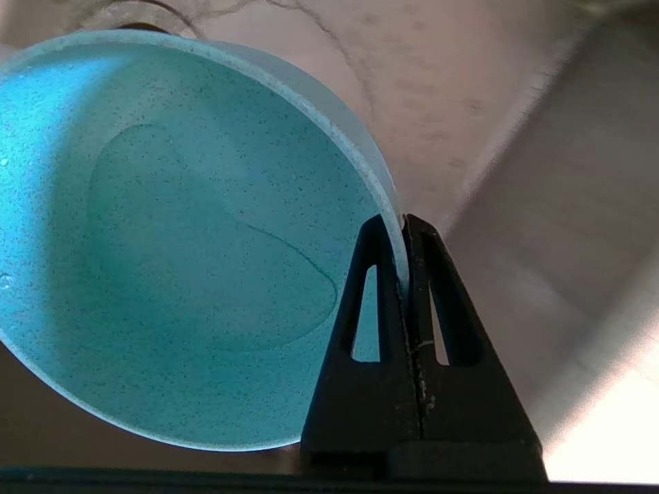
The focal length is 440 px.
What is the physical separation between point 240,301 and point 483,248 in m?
0.21

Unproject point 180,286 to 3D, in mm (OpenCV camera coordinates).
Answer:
(-59, 16, 179)

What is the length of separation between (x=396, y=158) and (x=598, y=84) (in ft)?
0.51

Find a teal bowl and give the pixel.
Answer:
(142, 240)

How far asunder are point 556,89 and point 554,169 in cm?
7.3

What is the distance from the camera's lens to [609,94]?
0.28m

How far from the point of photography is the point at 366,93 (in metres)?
0.36

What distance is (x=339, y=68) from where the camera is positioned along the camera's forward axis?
36.2 centimetres

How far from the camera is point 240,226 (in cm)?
16.9

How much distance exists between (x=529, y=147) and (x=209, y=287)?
0.863 feet

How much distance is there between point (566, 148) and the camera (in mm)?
294

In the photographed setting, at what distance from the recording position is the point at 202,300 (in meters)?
0.18

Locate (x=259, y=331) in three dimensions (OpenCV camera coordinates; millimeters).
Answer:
(-28, 34, 180)

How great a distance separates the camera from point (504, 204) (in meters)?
0.32

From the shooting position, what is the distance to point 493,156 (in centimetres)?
35.0
